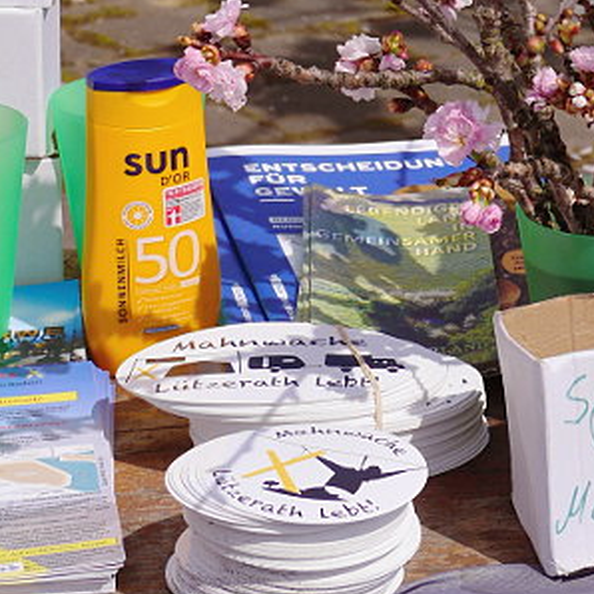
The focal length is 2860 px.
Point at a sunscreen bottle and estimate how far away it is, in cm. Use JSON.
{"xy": [146, 212], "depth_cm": 139.4}
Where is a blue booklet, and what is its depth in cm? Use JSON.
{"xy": [282, 210], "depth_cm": 162.9}
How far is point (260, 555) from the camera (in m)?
1.17
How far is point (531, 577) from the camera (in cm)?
122.3
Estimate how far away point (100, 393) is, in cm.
135.1
